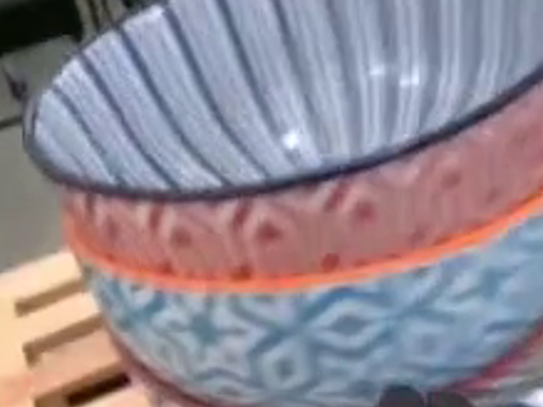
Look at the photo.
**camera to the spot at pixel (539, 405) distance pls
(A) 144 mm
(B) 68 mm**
(A)

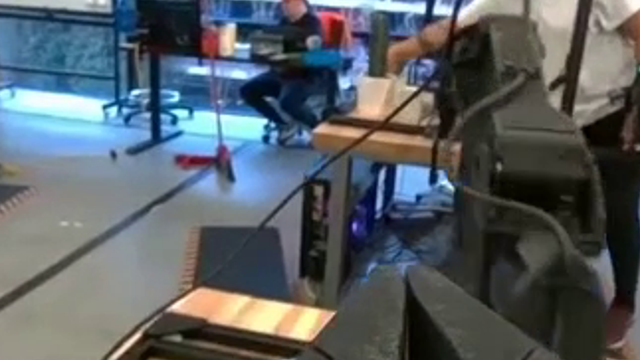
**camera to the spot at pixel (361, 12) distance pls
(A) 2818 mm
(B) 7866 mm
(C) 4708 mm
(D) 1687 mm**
(C)

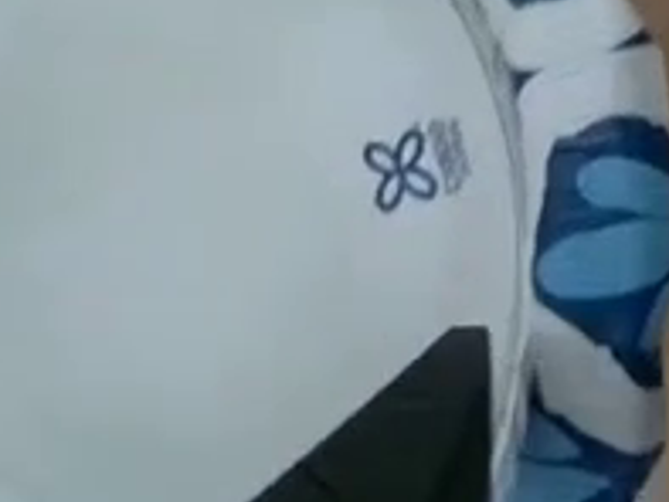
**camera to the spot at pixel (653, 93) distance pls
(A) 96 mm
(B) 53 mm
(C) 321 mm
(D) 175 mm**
(A)

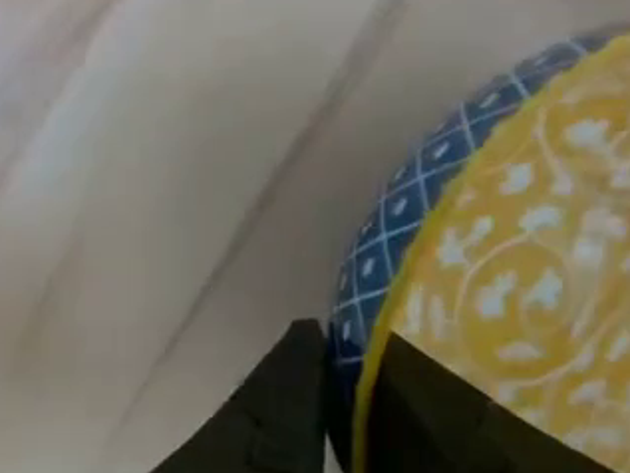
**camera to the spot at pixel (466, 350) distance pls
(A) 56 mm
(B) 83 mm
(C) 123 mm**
(C)

